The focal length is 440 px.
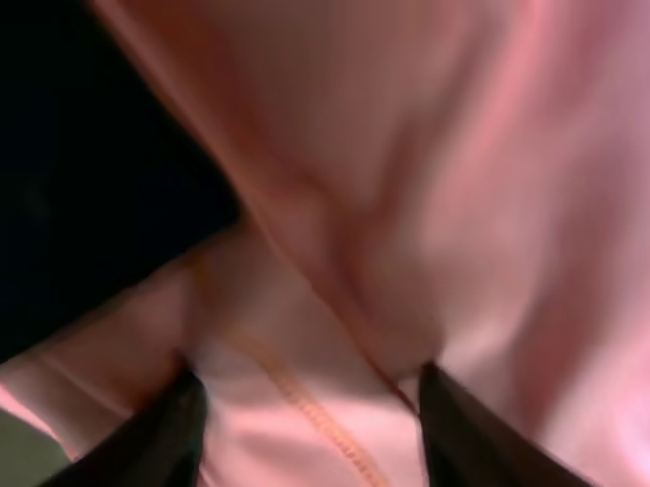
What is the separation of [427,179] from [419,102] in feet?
0.05

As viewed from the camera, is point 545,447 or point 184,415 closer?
point 184,415

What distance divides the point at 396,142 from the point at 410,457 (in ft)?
0.25

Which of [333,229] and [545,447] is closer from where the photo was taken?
[333,229]

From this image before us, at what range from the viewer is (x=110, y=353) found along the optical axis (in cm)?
9.0

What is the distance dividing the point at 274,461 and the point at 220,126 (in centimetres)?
7.8

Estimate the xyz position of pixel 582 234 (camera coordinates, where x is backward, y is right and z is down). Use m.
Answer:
(-0.091, 0.052, -0.002)

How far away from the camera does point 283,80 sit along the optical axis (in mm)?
76

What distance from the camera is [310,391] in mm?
97

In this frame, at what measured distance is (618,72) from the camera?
3.15 inches

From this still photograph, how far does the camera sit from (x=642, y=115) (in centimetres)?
8.3

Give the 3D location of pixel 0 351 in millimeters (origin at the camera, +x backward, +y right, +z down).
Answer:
(-88, -68, 22)

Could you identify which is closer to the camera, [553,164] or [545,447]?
[553,164]

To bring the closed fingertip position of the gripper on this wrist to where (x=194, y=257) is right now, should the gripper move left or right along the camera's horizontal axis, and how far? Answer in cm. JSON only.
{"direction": "left", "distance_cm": 2.2}

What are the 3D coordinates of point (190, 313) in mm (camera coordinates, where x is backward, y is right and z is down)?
(-89, -28, 14)

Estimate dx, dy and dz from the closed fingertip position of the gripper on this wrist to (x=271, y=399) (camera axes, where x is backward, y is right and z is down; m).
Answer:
(-0.002, -0.008, 0.000)

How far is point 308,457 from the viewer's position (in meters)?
0.10

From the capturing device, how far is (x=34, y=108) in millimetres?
73

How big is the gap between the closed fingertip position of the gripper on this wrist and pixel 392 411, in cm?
2.1

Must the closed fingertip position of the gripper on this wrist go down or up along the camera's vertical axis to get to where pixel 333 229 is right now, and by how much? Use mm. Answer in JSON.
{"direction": "up", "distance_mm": 37}

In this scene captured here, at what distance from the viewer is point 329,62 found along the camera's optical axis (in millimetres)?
76

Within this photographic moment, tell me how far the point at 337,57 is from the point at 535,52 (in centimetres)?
3.5

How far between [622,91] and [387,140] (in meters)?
0.04

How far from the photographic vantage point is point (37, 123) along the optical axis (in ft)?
0.24

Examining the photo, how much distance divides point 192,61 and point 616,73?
75 mm
